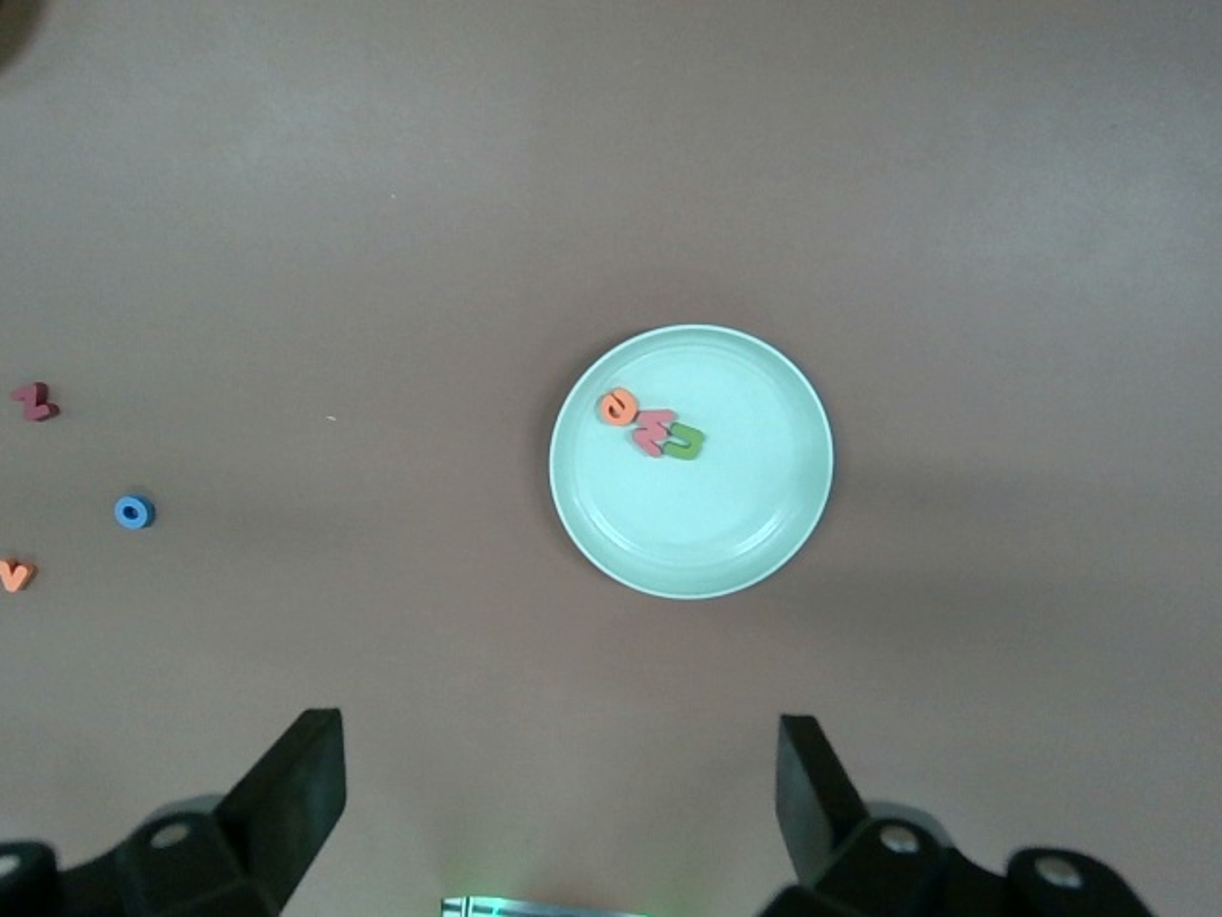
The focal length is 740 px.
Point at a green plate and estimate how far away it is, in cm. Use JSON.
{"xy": [757, 526], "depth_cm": 54.5}
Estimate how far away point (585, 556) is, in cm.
56.2
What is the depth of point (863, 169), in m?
0.490
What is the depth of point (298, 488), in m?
0.553
